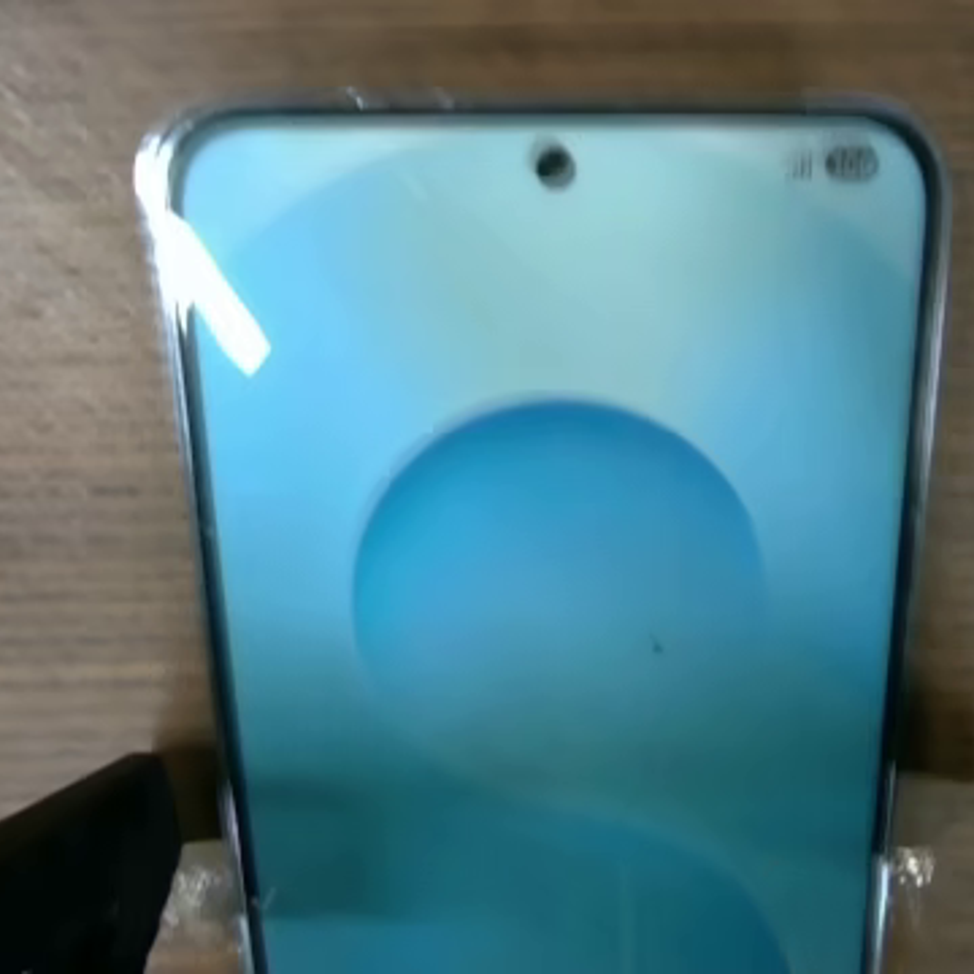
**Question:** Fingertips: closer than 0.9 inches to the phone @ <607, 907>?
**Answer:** yes

